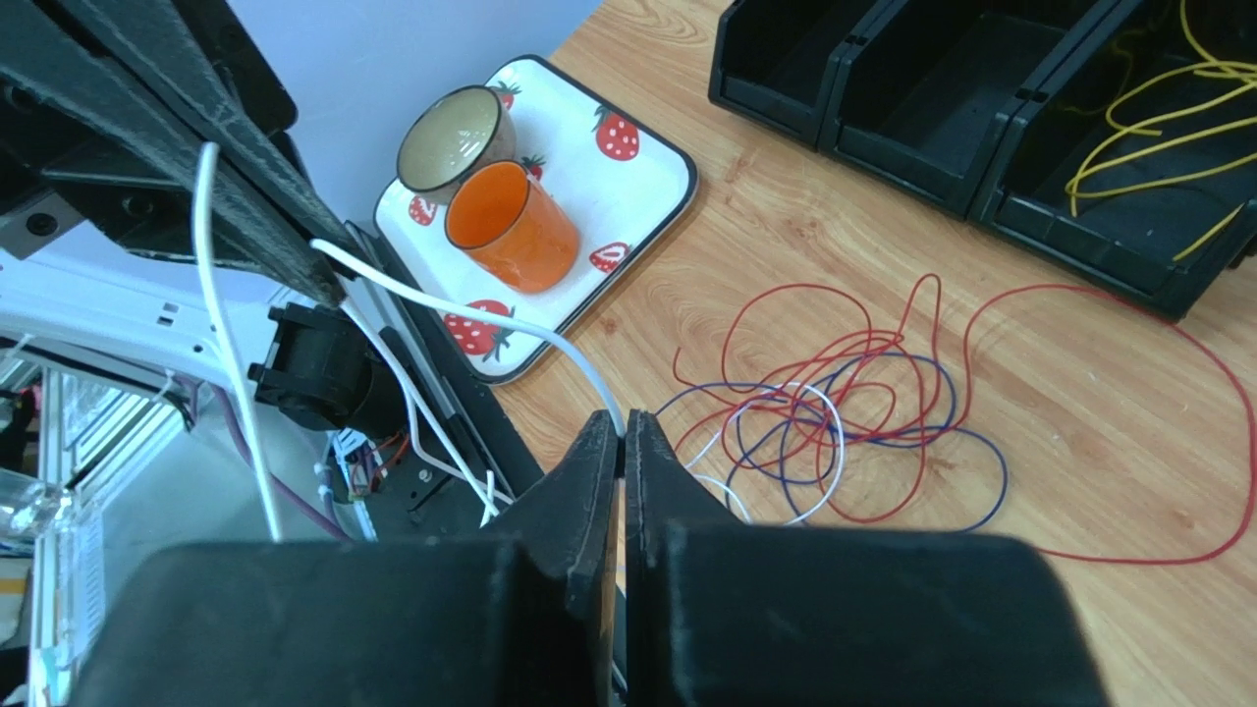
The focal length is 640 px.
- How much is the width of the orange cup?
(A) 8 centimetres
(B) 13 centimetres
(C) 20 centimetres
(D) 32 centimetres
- A
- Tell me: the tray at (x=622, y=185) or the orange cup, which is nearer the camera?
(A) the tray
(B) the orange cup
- B
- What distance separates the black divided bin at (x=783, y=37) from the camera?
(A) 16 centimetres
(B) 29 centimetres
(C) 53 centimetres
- C
